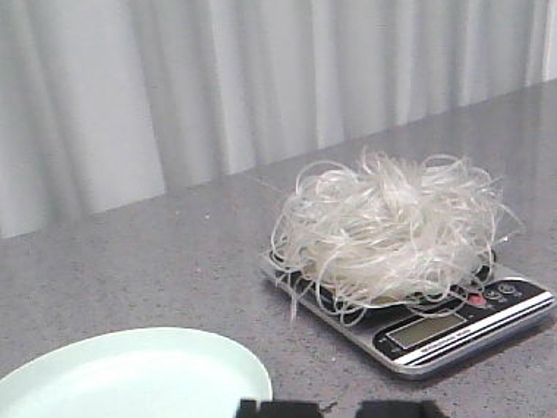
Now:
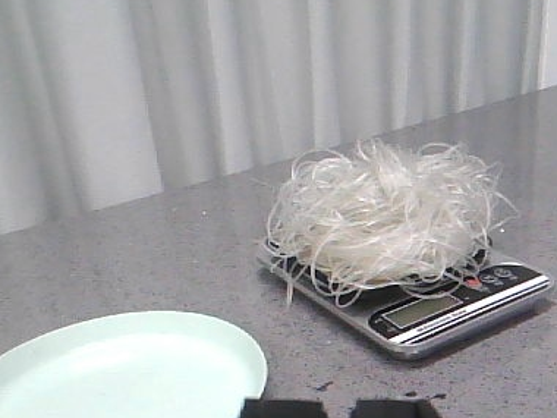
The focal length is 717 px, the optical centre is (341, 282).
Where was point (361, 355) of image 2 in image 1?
[365, 374]
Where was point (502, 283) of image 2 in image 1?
[506, 300]
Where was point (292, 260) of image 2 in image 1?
[296, 274]
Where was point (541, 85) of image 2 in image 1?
[546, 77]
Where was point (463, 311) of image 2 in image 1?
[467, 331]
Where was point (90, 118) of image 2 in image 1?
[92, 119]
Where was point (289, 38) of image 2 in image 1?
[292, 35]
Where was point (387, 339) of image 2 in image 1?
[391, 360]
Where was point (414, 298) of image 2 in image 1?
[418, 316]
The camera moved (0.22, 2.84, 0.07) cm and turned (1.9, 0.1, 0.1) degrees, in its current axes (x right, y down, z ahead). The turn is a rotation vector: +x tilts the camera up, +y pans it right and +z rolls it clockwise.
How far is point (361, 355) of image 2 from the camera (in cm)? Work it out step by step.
Match in image 1: (365, 374)
Lens distortion: small
With the camera's turn undone = (365, 374) rotated by (-1.9, -0.1, -0.1) degrees = (364, 398)
Parallax in y = 398 - 355 = 43 px
Pixels from centre = 398 - 282 = 116 px
Depth = (focal length * move down - pixels from centre * move ahead) / parallax = (717 * 2.84 - 116 * 0.07) / 43 = (2036.28 - 8.12) / 43 = 2028.16 / 43 = 47.2 cm
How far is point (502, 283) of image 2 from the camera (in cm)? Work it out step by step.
Match in image 1: (506, 300)
Lens distortion: small
With the camera's turn undone = (506, 300) rotated by (-1.9, -0.1, -0.1) degrees = (505, 324)
Parallax in y = 324 - 283 = 41 px
Pixels from centre = 324 - 282 = 42 px
Depth = (focal length * move down - pixels from centre * move ahead) / parallax = (717 * 2.84 - 42 * 0.07) / 41 = (2036.28 - 2.94) / 41 = 2033.34 / 41 = 49.6 cm
